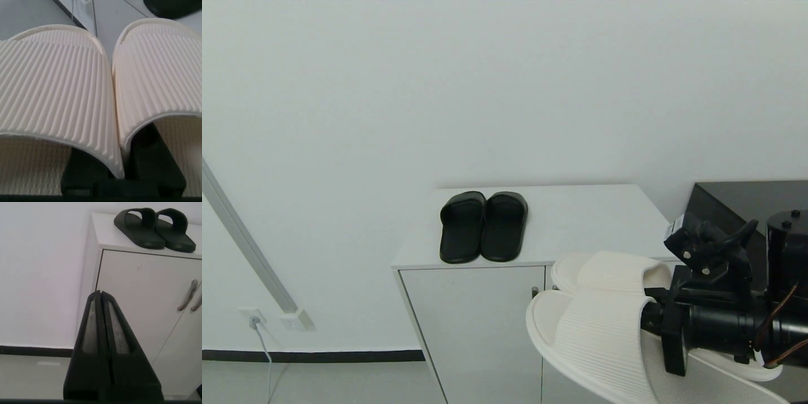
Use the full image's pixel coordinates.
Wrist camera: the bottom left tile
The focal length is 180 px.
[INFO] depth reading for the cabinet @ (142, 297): 20.2 inches
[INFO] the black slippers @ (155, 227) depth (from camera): 20.2 inches
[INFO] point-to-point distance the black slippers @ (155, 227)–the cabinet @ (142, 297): 7.7 inches
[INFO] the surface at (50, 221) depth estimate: 25.8 inches
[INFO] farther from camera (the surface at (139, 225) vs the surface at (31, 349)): the surface at (31, 349)
